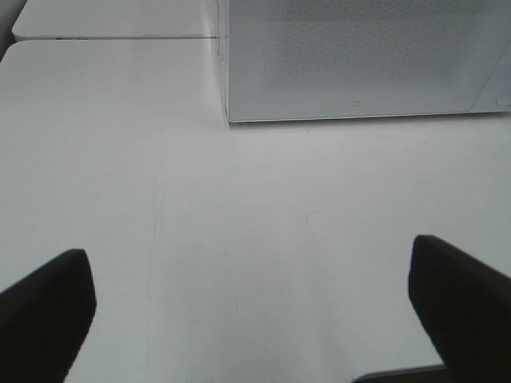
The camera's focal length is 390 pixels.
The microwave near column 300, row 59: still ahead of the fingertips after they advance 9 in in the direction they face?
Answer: Yes
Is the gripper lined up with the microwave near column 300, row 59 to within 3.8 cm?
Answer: No
